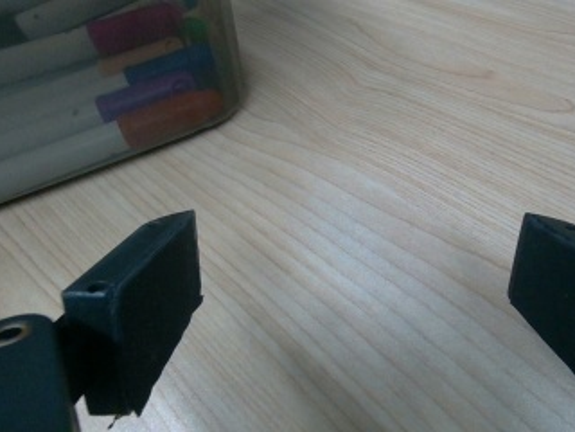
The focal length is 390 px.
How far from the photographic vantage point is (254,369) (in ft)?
0.42

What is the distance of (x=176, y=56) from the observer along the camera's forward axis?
189mm

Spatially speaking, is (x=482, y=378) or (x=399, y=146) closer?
(x=482, y=378)

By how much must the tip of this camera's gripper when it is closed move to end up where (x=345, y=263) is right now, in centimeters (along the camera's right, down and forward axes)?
(0.5, 1.1, 3.3)

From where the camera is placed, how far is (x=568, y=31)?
20.5 cm

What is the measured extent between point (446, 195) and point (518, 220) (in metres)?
0.03

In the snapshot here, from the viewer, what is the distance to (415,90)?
194 mm

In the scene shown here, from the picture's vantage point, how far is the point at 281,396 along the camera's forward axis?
0.398 feet

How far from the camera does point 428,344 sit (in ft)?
0.40

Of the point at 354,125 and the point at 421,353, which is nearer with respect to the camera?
the point at 421,353

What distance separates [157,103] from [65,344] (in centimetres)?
14.5

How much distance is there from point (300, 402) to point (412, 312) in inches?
1.83

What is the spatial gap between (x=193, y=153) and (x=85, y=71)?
0.06 m

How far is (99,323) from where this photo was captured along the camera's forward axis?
0.210 ft

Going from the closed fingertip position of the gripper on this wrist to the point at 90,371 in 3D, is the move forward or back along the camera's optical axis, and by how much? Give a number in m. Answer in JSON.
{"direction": "back", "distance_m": 0.045}

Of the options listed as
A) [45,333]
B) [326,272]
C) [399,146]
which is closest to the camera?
[45,333]

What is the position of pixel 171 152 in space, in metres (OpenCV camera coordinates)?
(-0.056, -0.031, 0.195)

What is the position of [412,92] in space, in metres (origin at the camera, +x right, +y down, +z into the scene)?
(0.064, -0.062, 0.194)

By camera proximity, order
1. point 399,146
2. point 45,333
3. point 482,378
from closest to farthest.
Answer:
point 45,333
point 482,378
point 399,146

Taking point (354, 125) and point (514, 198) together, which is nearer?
point (514, 198)

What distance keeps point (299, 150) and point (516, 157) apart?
0.10 metres

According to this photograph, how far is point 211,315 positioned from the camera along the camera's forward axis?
14.1 centimetres

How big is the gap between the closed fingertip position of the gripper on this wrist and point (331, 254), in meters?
0.04

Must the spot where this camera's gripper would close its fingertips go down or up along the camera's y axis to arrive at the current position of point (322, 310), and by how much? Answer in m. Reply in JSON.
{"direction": "down", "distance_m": 0.026}

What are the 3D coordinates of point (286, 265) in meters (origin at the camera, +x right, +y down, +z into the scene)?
(0.000, 0.019, 0.148)

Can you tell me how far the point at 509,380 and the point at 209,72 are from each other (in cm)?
17.4

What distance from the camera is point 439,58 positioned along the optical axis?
207 millimetres
